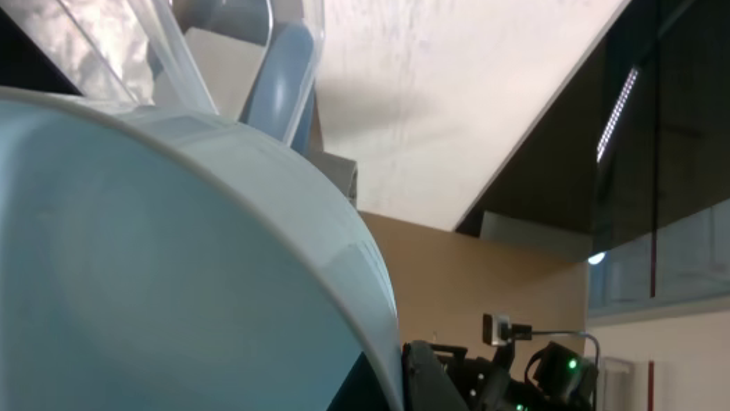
Checking the spot at (636, 372) against the spot at (708, 14), the one with less depth is the spot at (708, 14).
Of the spot at (243, 99) and the spot at (49, 302), the more remote from the camera is the spot at (243, 99).
The Euclidean distance from the spot at (93, 211) to the spot at (347, 64) measures fifty-eight centimetres.
From the viewpoint of this photo, the spot at (347, 64) is sixty-seven centimetres away.
The z-distance from the camera to the spot at (528, 93) is sixty-three centimetres.
